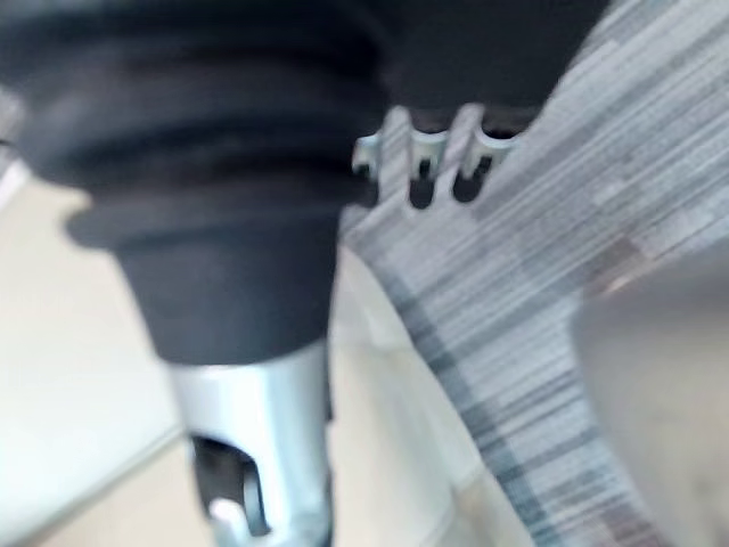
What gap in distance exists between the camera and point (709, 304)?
147 mm

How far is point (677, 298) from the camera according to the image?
0.158 meters

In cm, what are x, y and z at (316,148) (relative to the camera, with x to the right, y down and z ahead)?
(-0.7, -2.3, 5.6)

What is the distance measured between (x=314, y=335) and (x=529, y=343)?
562 millimetres

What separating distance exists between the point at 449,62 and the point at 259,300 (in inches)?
2.20

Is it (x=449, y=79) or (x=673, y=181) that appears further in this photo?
(x=673, y=181)

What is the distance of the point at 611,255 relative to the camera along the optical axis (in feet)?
1.692

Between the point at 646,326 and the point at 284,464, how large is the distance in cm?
18.4

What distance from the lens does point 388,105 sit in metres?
0.070

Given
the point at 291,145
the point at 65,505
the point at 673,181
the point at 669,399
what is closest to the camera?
the point at 291,145

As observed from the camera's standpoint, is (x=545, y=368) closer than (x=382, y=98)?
No

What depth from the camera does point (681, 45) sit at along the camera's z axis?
0.506 meters

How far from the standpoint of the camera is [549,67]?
7.1 centimetres

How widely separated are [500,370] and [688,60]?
1.810ft

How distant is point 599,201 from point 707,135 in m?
0.163

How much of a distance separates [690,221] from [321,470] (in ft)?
2.101

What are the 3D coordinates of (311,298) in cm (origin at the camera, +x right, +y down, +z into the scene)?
(-0.9, 0.2, 6.5)

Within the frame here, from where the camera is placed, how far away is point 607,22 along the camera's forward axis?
0.557 metres

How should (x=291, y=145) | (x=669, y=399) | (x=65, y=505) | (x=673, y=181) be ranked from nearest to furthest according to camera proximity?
(x=291, y=145) < (x=669, y=399) < (x=65, y=505) < (x=673, y=181)

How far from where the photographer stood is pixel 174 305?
0.059m

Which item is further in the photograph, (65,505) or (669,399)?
(65,505)

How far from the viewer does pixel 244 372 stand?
0.060m

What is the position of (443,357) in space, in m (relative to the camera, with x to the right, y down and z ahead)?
(0.152, 0.122, 0.599)
